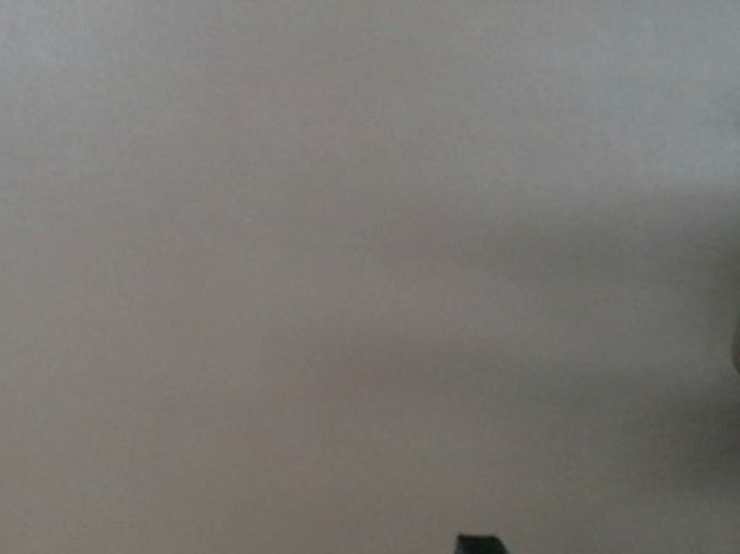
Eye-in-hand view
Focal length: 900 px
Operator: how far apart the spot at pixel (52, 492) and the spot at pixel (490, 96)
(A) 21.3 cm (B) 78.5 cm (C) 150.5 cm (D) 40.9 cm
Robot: D
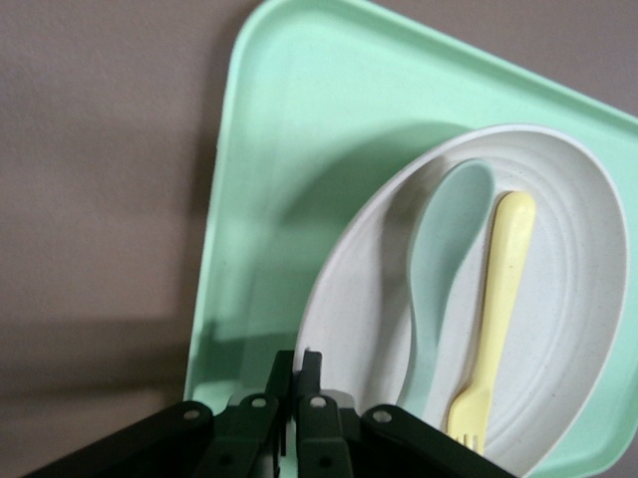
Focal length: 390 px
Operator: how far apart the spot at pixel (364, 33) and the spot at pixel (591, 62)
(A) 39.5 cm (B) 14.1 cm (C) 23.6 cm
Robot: B
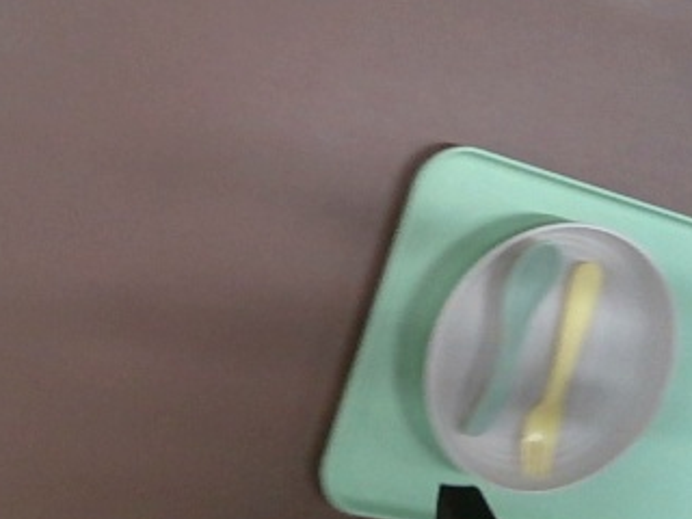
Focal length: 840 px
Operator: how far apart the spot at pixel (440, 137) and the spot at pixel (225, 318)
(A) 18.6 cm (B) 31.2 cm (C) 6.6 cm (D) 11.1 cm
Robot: A
